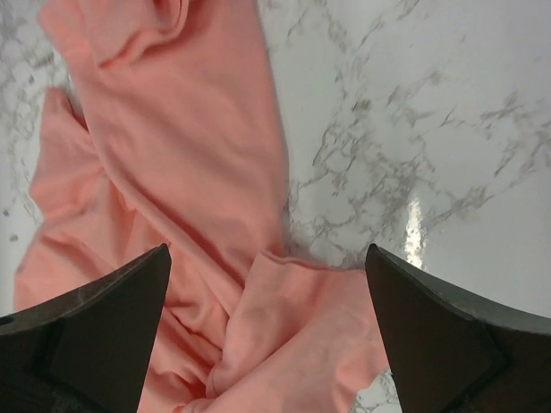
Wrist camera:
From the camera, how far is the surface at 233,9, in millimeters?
approximately 255 mm
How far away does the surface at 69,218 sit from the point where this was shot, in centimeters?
approximately 28.0 cm
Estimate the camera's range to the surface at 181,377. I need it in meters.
approximately 0.262 m
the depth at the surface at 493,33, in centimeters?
approximately 22.1 cm
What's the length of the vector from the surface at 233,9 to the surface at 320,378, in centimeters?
approximately 27.2 cm
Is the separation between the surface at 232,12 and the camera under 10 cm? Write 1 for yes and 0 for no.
0
